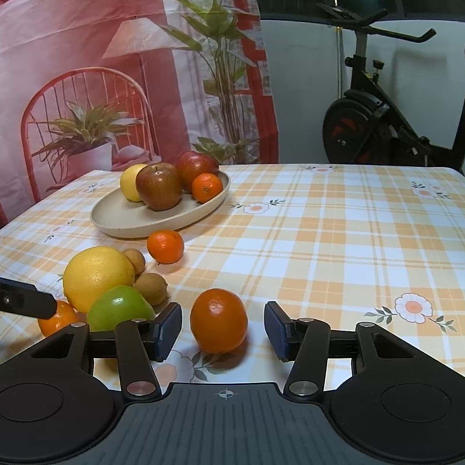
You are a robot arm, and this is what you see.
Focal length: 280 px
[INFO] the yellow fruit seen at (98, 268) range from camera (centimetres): 19.3
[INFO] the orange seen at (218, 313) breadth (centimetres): 3.0
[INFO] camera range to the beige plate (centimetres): 37.9
